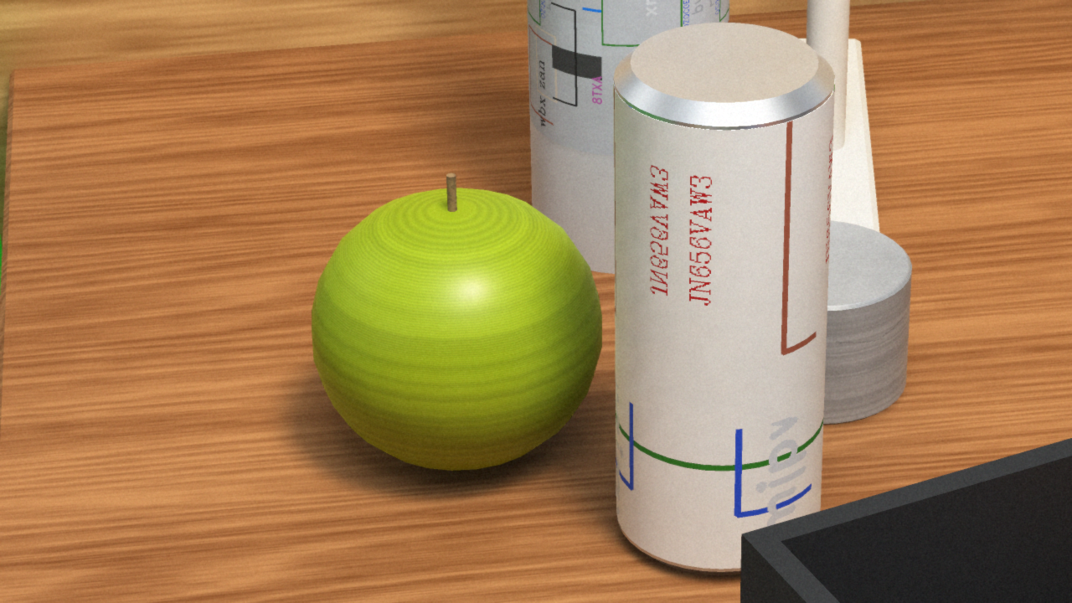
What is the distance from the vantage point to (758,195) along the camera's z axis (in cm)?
69.3

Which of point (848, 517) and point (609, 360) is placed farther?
point (609, 360)

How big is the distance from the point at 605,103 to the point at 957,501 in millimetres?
244

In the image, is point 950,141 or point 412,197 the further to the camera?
point 950,141

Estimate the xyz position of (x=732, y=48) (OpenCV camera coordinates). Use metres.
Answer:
(0.047, -0.061, 0.710)

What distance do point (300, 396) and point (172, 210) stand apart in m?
0.123

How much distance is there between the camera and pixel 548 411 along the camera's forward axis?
770 millimetres

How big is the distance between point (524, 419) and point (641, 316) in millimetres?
61

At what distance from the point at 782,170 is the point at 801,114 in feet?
0.046

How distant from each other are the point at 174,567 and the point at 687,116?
18.6 centimetres

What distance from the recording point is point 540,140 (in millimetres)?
884

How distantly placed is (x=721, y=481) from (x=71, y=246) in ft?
0.876

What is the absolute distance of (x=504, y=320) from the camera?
0.755m

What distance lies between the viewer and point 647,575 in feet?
2.468

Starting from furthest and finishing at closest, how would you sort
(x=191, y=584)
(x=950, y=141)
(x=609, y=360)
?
1. (x=950, y=141)
2. (x=609, y=360)
3. (x=191, y=584)

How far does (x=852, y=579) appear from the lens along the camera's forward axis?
25.50 inches

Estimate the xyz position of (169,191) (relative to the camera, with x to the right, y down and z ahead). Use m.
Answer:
(-0.117, -0.035, 0.941)

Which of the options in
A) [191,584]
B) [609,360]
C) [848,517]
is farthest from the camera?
[609,360]

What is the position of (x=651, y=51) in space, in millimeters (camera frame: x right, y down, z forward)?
(28, -60, 710)

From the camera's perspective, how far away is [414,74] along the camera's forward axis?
101.2cm

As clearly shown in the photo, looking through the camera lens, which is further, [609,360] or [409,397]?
[609,360]

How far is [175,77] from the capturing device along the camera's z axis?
39.91 inches

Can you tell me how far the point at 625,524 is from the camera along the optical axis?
0.759 m
